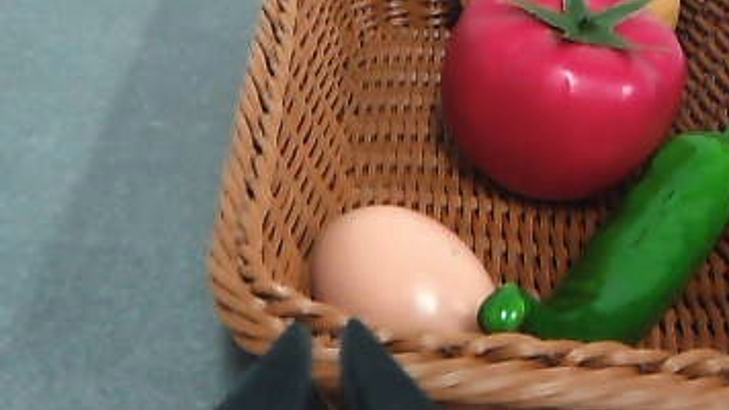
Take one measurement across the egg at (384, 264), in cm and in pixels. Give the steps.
Real span ≈ 4.8 cm
Opposite edges: (323, 232), (477, 314)
Span in pixels = √((477 − 323)² + (314 − 232)²) = 174 px
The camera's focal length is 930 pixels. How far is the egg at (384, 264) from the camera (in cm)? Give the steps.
Depth = focal length × real span / span in pixels = 930 × 4.8 / 174 = 25.7 cm
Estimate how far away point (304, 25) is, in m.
0.34
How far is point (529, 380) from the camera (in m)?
0.20
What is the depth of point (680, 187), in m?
0.29
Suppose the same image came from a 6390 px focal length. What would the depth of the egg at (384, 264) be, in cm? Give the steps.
Depth = focal length × real span / span in pixels = 6390 × 4.8 / 174 = 176.3 cm
